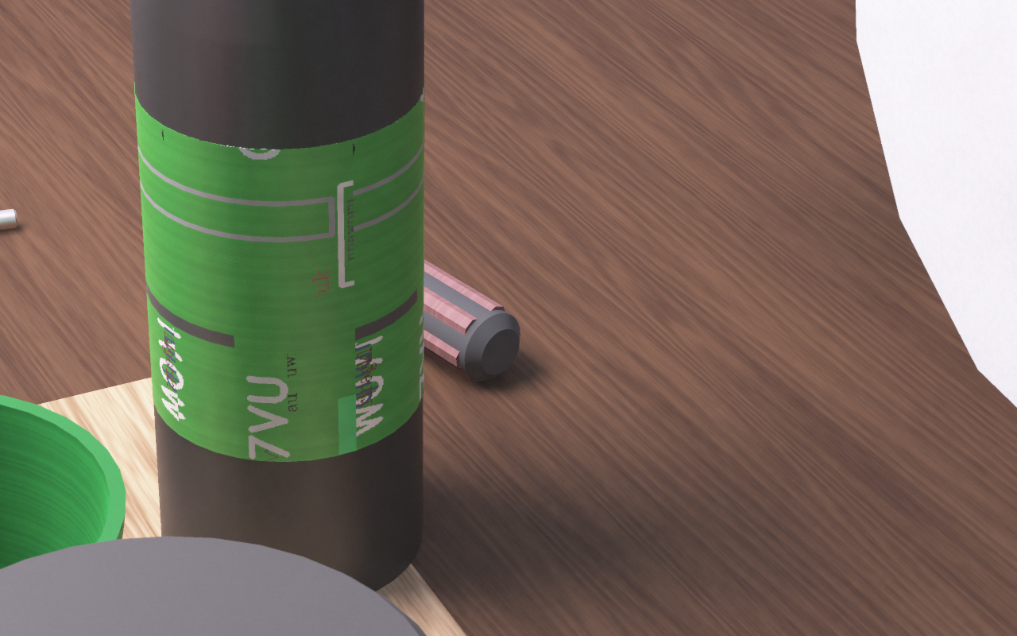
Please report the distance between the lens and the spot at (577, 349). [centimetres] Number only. 69.3
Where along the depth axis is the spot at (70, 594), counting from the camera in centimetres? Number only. 36.0
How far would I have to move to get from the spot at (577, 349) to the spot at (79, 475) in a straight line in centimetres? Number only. 21.0
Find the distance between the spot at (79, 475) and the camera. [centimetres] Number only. 50.8
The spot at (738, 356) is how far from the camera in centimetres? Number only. 69.1
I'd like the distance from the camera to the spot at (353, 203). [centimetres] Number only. 54.8
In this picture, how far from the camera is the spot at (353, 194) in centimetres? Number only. 54.7
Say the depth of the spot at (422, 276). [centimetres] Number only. 58.2
